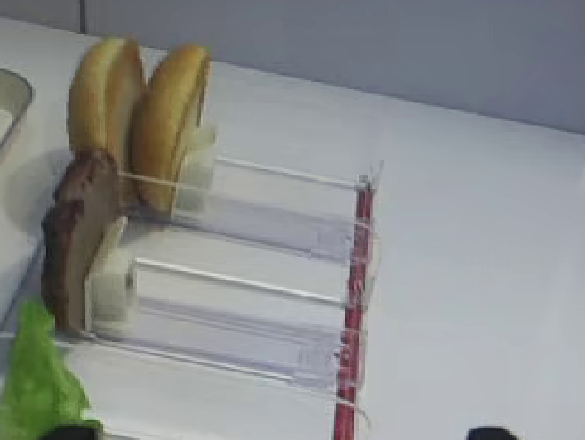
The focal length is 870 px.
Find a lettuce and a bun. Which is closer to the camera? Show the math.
Lettuce: at (43, 398), depth ≈ 31.2 cm
Bun: at (169, 111), depth ≈ 47.2 cm
Comparison: 31.2 < 47.2
Answer: lettuce
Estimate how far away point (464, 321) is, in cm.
50.8
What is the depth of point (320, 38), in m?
0.652
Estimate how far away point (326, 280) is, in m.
0.515
